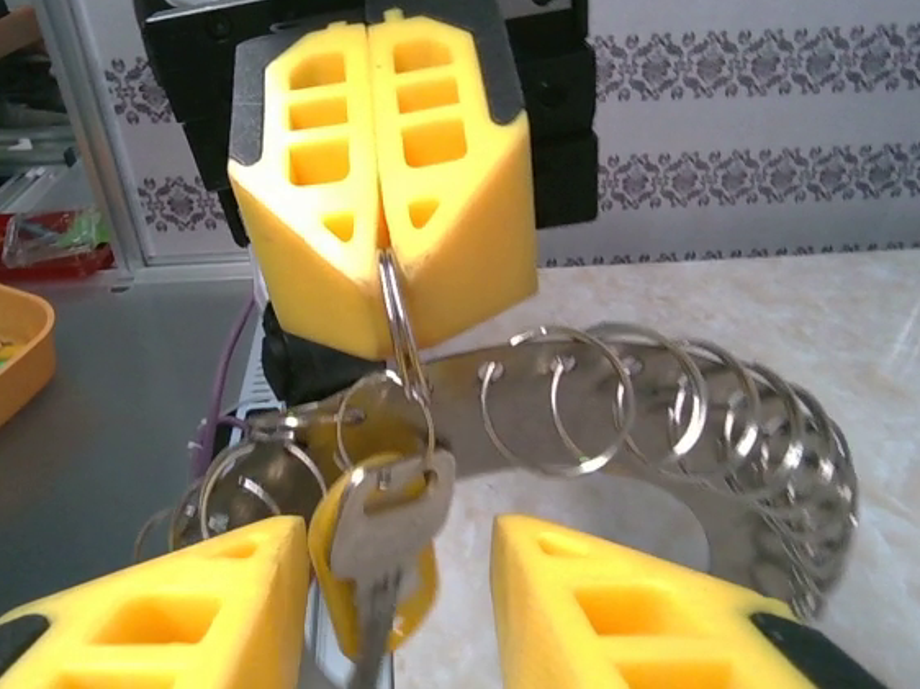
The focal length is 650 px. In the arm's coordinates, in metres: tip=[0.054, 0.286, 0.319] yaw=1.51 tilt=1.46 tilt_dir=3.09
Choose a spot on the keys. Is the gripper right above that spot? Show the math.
Keys: pixel (383, 535)
Spot straight below the gripper: (404, 623)
Offset right in the picture ≈ -0.002 m
Offset up in the picture ≈ 0.007 m
Picture right, in the arm's axes = (cos(yaw), sin(yaw)) = (cos(1.51), sin(1.51)) = (0.061, 0.998)
Picture up, in the arm's axes = (-sin(yaw), cos(yaw)) = (-0.998, 0.061)
Move = offset right × picture right + offset up × picture up = -0.002 × (0.061, 0.998) + 0.007 × (-0.998, 0.061) = (-0.007, -0.002) m
New position = tip + move = (0.054, 0.286) + (-0.007, -0.002) = (0.047, 0.284) m
Length of the move = √((-0.007)² + (-0.002)²) = 0.007 m
Lined up (within 0.02 m)? 0.007 < 0.02, so yes
